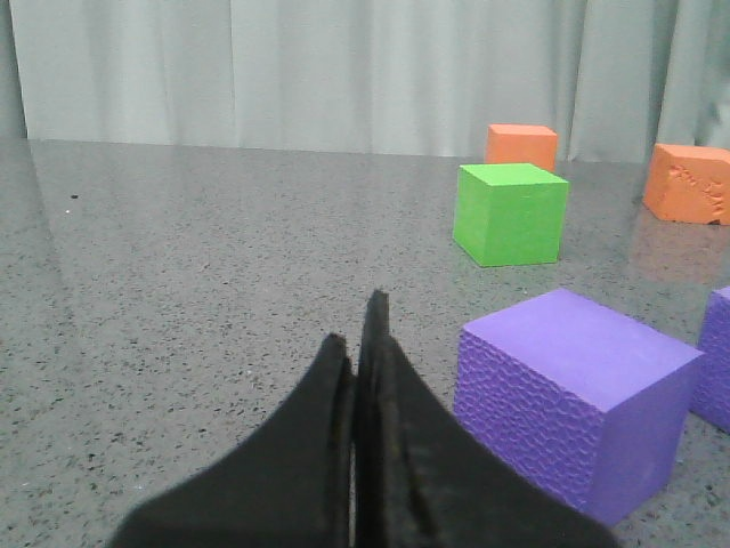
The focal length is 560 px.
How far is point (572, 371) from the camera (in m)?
0.181
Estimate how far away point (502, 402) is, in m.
0.198
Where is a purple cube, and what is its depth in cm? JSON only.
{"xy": [570, 395], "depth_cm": 17.2}
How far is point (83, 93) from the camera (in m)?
0.752
